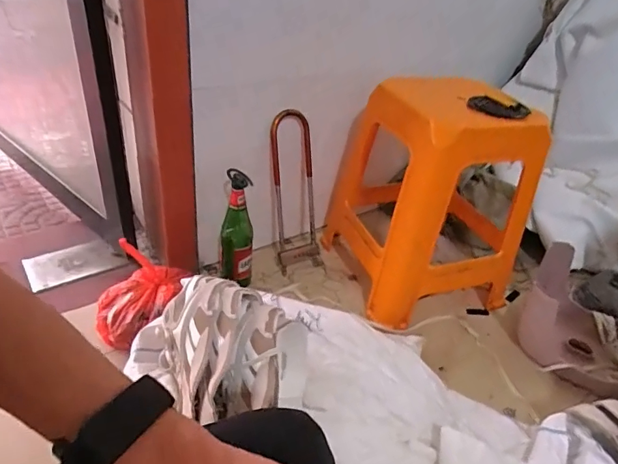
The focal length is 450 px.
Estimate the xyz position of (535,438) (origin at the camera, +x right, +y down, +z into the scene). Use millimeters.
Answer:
(390, 357, 770)

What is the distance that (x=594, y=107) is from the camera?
4.157 ft

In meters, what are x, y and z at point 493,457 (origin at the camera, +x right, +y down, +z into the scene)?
(0.284, 0.346, 0.687)

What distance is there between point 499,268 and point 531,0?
900 mm

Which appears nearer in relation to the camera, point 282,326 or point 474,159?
point 282,326

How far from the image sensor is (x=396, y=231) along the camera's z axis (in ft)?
2.979

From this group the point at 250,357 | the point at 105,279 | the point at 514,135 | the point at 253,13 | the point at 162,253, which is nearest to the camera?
the point at 250,357

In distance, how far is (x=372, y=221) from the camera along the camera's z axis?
135.6 cm

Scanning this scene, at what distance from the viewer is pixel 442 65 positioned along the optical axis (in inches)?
54.38

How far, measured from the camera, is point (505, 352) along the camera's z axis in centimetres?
96.6

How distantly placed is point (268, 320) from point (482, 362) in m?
0.546

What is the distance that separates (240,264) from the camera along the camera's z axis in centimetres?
98.8

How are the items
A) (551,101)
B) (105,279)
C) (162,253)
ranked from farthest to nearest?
(551,101) → (162,253) → (105,279)

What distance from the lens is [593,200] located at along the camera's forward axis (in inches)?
48.03

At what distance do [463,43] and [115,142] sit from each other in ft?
3.432

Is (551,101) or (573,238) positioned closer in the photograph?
(573,238)

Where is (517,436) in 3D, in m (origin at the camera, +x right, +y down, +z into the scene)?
(0.368, 0.363, 0.791)

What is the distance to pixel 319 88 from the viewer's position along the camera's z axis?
3.724ft

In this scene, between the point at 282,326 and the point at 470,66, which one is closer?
the point at 282,326

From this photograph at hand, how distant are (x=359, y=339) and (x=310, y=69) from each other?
2.036 ft

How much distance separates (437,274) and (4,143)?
1210 mm

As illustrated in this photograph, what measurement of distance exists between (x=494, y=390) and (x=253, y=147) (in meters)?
0.745

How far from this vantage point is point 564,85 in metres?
1.302
